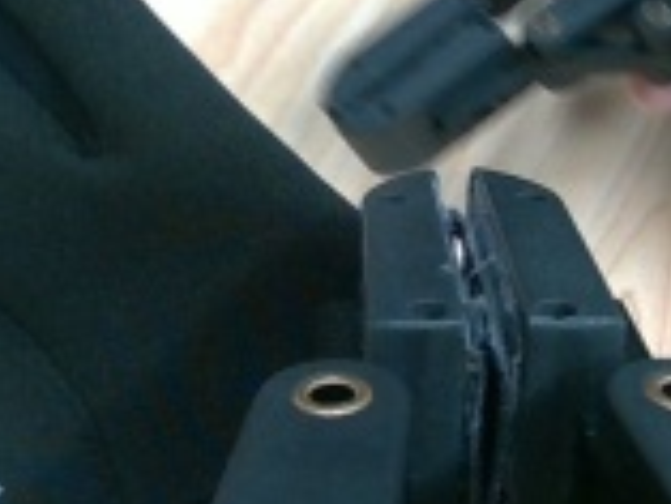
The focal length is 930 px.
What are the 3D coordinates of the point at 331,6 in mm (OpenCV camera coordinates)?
(-1, -72, 272)

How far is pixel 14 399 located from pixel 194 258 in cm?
4.7

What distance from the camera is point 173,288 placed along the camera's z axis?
0.202m

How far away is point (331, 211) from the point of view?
211 mm

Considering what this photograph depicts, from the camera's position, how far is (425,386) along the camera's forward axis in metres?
0.088

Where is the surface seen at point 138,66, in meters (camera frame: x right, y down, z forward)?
(-0.045, -0.043, 0.218)

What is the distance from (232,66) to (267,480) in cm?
18.9

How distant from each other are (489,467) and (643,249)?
177 millimetres

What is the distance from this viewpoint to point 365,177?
23.6 cm

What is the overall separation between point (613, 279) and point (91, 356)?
0.134 meters

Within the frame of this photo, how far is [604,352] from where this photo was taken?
0.280ft

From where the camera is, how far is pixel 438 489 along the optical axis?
0.288 ft

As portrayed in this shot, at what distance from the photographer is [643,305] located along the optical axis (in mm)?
241

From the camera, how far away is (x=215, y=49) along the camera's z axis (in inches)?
9.69

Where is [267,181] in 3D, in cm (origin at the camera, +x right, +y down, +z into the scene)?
(-1.5, -1.6, 21.0)

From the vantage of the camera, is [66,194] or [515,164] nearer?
[66,194]

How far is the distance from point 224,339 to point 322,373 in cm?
12.0

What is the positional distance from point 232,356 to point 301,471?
13.1 centimetres

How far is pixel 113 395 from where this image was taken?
191 millimetres
